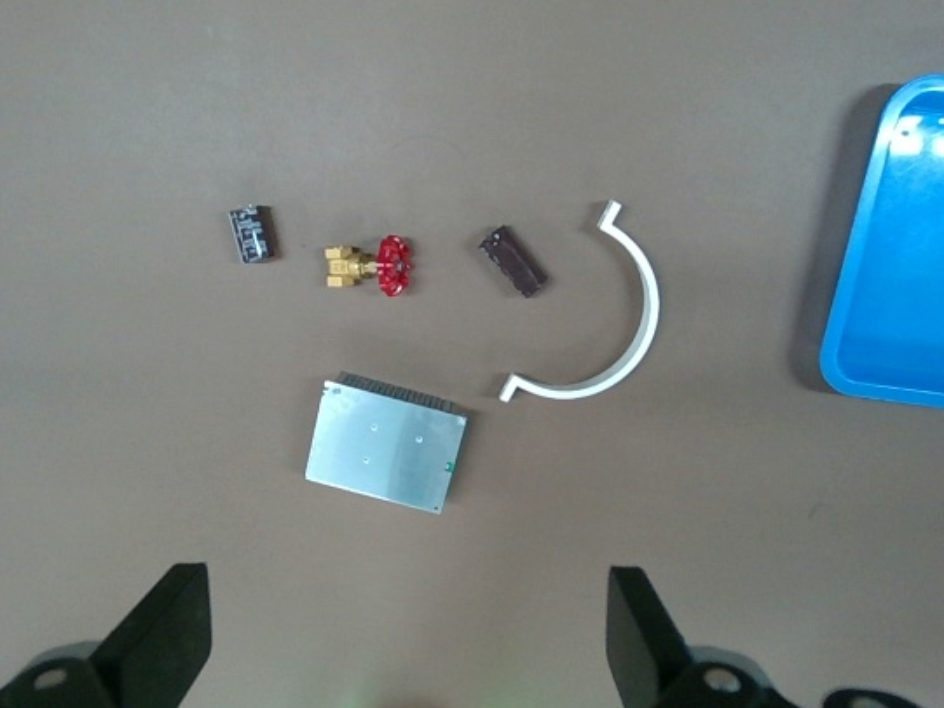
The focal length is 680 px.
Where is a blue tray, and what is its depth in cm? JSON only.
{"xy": [864, 342], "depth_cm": 60.0}
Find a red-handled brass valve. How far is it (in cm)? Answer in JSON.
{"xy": [372, 264], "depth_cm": 59.0}
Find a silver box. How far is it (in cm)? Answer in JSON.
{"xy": [388, 442], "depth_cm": 60.9}
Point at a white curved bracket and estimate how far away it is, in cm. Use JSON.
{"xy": [649, 309], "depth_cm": 58.4}
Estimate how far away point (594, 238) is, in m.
0.594
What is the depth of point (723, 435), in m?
0.628
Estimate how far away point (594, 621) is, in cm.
67.9
